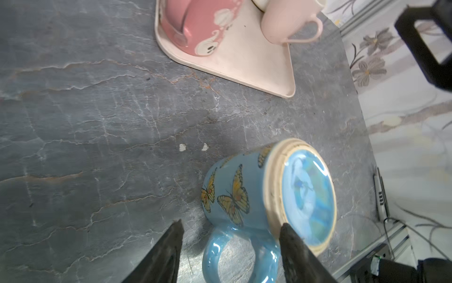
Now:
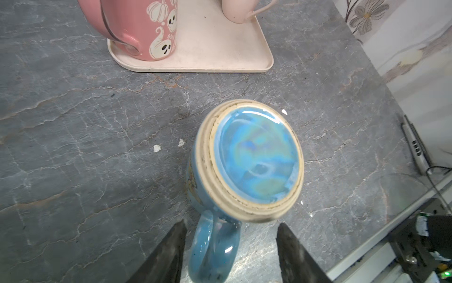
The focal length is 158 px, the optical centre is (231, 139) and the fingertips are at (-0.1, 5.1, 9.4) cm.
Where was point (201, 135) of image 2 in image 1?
[270, 168]
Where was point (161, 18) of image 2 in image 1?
[223, 24]
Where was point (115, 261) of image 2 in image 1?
[125, 259]
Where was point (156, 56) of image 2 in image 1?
[199, 52]
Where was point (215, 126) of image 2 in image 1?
[284, 164]
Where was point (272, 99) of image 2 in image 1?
[286, 126]
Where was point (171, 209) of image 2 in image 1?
[186, 213]
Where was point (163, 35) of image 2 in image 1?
[216, 38]
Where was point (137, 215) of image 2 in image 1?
[154, 214]
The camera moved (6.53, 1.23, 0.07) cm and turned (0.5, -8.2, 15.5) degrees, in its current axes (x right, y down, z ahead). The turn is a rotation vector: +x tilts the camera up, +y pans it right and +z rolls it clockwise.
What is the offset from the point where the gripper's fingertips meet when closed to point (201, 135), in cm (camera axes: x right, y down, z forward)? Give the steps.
Same point in image 1: (270, 168)
Lens distortion: small
Corrected for the turn = (270, 168) rotated by (-0.5, 8.2, -15.5) degrees = (302, 156)
Disparity in x = 302 - 201 = 101 px
Pixels from centre = 302 - 231 = 71 px
Depth = (focal length · move right - pixels from centre · move ahead) / disparity = (158 · 6.53 - 71 · 0.07) / 101 = (1031.74 - 4.97) / 101 = 1026.77 / 101 = 10.2 cm
Right of the camera = (x - centre x) · depth / focal length = (201 - 231) · 10.2 / 158 = -1.9 cm
Down from the camera = (y - centre y) · depth / focal length = (135 - 139) · 10.2 / 158 = -0.3 cm
Offset = (right, down, depth) - fingertips = (-1.9, -0.3, 10.2) - (-0.1, 5.1, 9.4) = (-1.8, -5.4, 0.8) cm
Would the fingertips close on that exact spot? no
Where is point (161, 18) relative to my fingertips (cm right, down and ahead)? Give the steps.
Same point in image 1: (223, 24)
Lens distortion: small
Corrected for the turn = (223, 24) rotated by (-0.5, 8.2, -15.5) degrees = (216, 30)
Disparity in x = 216 - 161 = 55 px
Pixels from centre = 216 - 231 = -15 px
Depth = (focal length · move right - pixels from centre · move ahead) / disparity = (158 · 6.53 - (-15) · 0.07) / 55 = (1031.74 - (-1.05)) / 55 = 1032.79 / 55 = 18.8 cm
Right of the camera ≈ -8.3 cm
Down from the camera ≈ -13.5 cm
Offset = (right, down, depth) - fingertips = (-8.3, -13.5, 18.8) - (-0.1, 5.1, 9.4) = (-8.2, -18.6, 9.4) cm
Would the fingertips close on that exact spot? no
